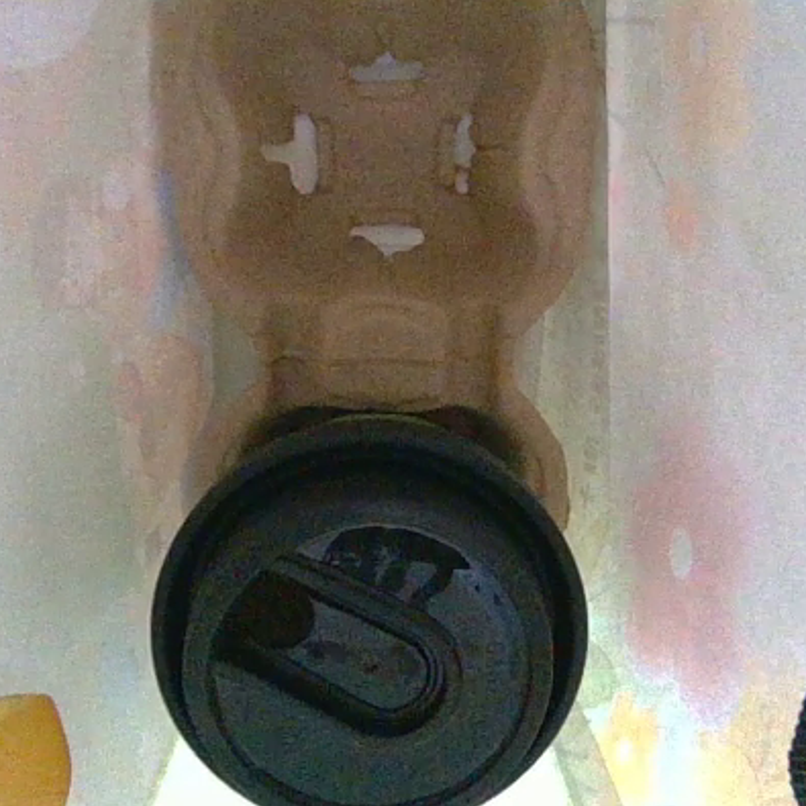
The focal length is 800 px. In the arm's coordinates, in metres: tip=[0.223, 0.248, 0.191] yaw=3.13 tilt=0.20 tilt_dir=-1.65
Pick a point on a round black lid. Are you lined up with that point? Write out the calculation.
Round black lid: at (372, 609)
Going straight down, the gripper lands at: (425, 547)
Offset right in the image ~ -0.011 m
Offset up in the image ~ -0.012 m
Image right, in the arm's axes = (cos(yaw), sin(yaw)) = (cos(3.13), sin(3.13)) = (-1.000, 0.012)
Image up, in the arm's axes = (-sin(yaw), cos(yaw)) = (-0.012, -1.000)
Move = offset right * image right + offset up * image up = -0.011 * (-1.000, 0.012) + (-0.012) * (-0.012, -1.000) = (0.011, 0.012) m
Goal = tip + move = (0.223, 0.248) + (0.011, 0.012) = (0.234, 0.260) m
Distance to move = sqrt(0.011**2 + 0.012**2) = 0.016 m
Lined up (within 0.02 m)? 0.016 < 0.02, so yes
